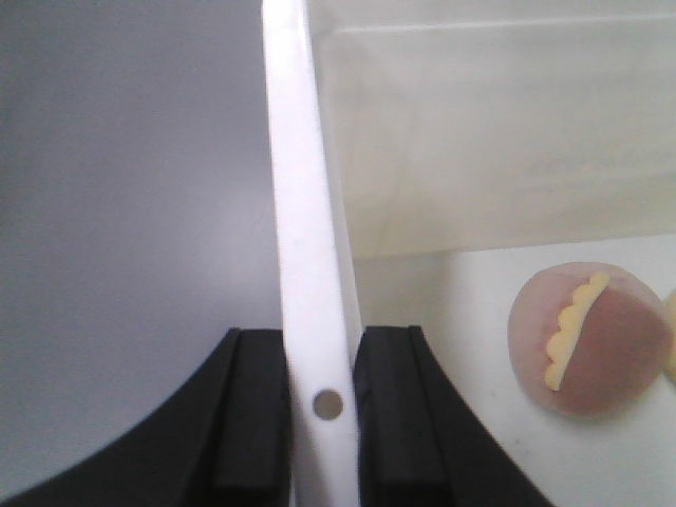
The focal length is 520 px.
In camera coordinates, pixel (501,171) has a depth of 29 cm.
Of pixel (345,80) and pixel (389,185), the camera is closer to pixel (345,80).
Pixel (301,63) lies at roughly 14 cm from the camera.
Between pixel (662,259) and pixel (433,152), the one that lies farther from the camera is pixel (662,259).
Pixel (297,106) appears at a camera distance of 13 cm.
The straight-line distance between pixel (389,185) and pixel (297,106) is 16 cm.
